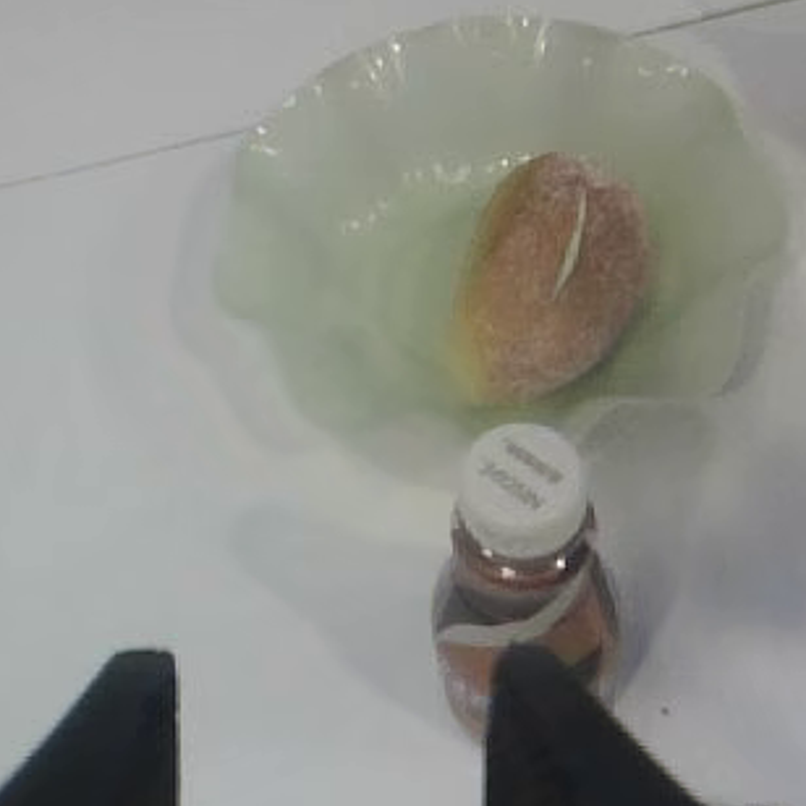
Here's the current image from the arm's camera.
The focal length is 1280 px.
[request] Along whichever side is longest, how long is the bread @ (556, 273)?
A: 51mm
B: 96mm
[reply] B
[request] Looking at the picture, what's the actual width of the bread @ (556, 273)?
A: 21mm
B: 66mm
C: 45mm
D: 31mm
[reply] B
